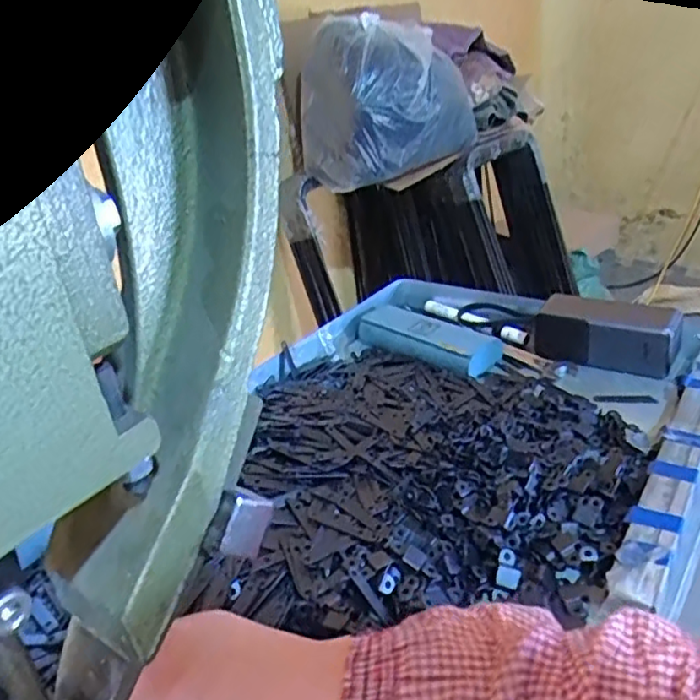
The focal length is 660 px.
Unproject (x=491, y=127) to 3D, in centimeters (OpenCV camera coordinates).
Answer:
(33.1, -52.3, 154.4)

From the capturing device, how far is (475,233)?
1.593 meters

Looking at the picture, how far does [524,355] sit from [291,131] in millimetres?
1095

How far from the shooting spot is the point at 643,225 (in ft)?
8.453

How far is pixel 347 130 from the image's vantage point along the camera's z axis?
1.333 metres

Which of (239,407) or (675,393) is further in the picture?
(675,393)

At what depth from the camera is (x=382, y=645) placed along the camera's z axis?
304 millimetres

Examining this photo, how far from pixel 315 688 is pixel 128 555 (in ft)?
0.390

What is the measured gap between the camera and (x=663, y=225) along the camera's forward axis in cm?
250.2

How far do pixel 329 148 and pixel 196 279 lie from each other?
4.033 feet

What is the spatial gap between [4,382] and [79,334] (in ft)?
0.073

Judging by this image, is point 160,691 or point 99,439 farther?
point 160,691

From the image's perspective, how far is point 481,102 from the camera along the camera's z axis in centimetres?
151.3

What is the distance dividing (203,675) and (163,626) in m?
0.083

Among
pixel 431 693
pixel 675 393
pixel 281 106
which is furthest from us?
pixel 281 106

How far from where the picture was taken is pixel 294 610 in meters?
0.396

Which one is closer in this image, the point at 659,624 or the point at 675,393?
the point at 659,624

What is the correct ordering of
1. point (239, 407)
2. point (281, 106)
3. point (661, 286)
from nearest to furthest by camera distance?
point (239, 407) → point (281, 106) → point (661, 286)

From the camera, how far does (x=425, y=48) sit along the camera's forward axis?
1.316 meters

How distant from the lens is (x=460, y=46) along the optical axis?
1.524 m

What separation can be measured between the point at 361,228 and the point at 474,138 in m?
0.392

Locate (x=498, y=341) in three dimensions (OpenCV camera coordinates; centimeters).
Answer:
(15.7, -0.9, 69.6)

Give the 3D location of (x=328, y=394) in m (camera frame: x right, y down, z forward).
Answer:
(-0.020, 0.042, 0.613)
